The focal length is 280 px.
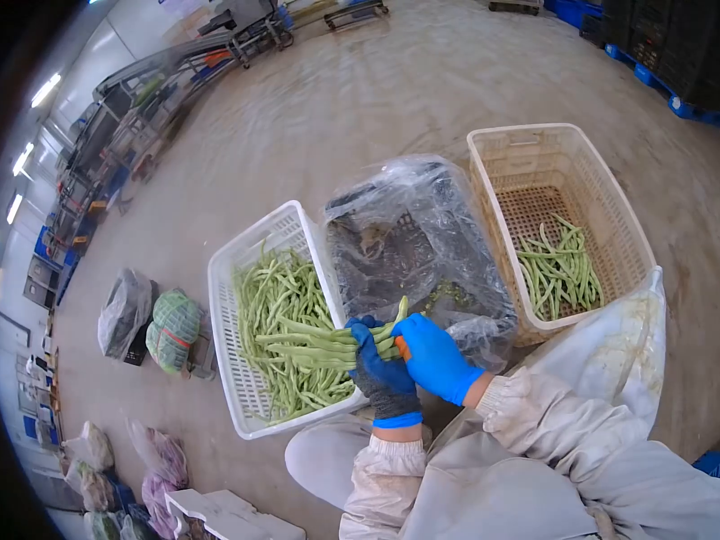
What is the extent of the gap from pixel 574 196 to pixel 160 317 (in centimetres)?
179.6

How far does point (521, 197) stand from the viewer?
3.111ft

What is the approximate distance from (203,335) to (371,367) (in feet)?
3.878

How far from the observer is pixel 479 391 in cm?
29.1

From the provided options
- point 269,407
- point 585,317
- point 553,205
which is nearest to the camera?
point 585,317

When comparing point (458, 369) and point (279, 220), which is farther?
point (279, 220)

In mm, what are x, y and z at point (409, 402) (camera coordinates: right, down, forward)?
(59, 171, 327)

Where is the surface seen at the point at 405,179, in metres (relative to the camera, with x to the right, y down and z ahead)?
(0.120, -0.249, 0.727)

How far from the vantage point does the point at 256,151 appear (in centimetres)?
176.8

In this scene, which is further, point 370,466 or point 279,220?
point 279,220

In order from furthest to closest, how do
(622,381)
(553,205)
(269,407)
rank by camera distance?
(553,205) > (269,407) > (622,381)

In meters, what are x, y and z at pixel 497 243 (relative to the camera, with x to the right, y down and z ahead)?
(0.380, -0.077, 0.703)

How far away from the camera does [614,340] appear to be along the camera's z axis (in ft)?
0.976

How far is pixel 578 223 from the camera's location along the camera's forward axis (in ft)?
2.597

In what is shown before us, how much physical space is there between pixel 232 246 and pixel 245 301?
194 mm

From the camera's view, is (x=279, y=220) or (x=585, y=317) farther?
(x=279, y=220)

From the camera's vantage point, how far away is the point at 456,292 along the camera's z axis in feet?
2.804

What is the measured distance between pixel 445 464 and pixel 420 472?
0.111 ft

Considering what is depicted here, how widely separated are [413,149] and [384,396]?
4.030ft

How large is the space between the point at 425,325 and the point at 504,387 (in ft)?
0.449

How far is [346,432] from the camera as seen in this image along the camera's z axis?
1.380ft

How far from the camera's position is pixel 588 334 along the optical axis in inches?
14.68

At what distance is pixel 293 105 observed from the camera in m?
2.053
